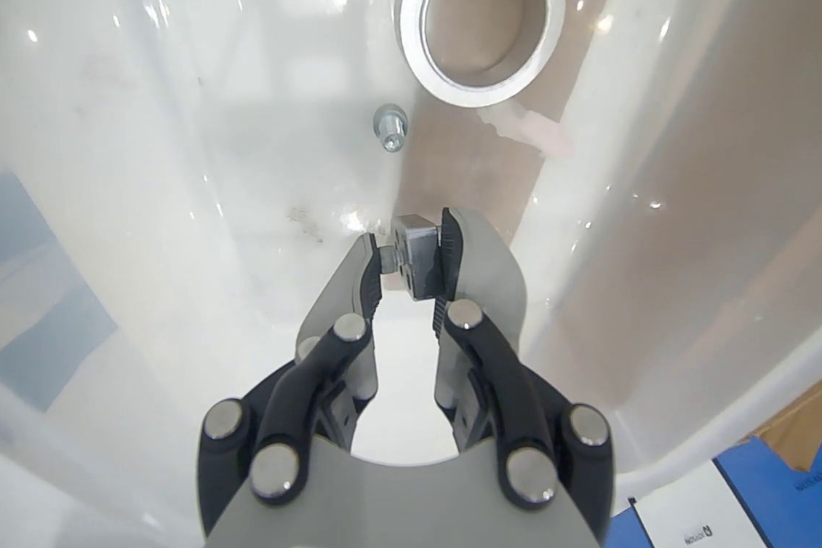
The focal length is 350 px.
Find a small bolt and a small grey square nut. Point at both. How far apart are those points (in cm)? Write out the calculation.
Small bolt: pixel (389, 127), depth ≈ 12.7 cm
Small grey square nut: pixel (415, 263), depth ≈ 12.2 cm
Gap in the image plane ≈ 4.9 cm
Depth gap = 12.7 - 12.2 = 0.5 cm
Distance = sqrt(gap in the image plane^2 + depth gap^2) = sqrt(4.9^2 + 0.5^2) = 4.9 cm
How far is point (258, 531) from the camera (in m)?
0.051
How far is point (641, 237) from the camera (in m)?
0.156
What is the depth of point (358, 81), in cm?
11.9
